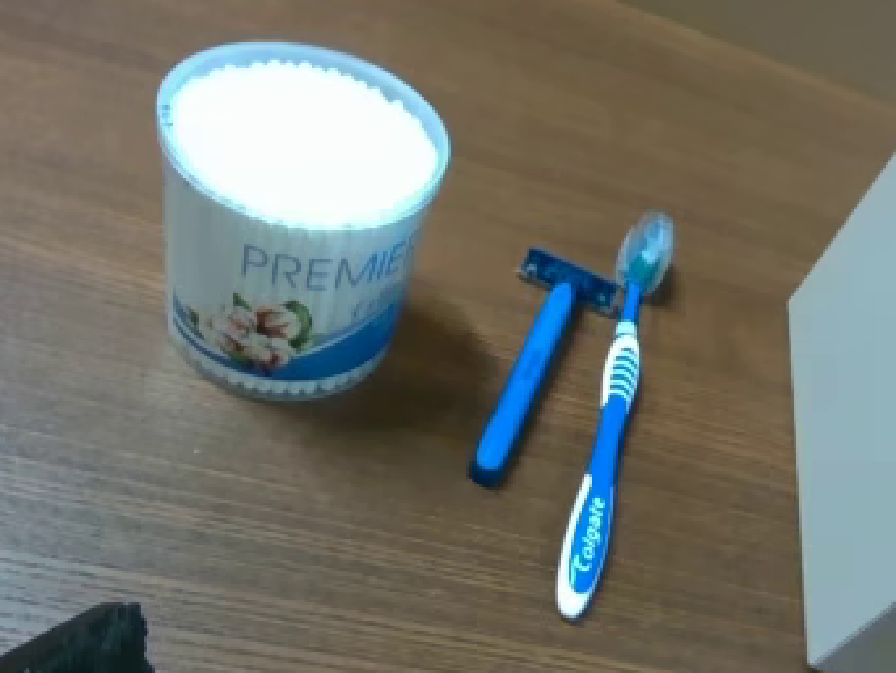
<question>Mirror this picture across its vertical midline: is the round white-lidded jar now right or left of centre?
Options: left | right</question>
<answer>right</answer>
<question>Which image half, right or left, should the arm drop a lid in so it is on the other side from the container @ (284, 284)?
Options: right | left</question>
<answer>right</answer>
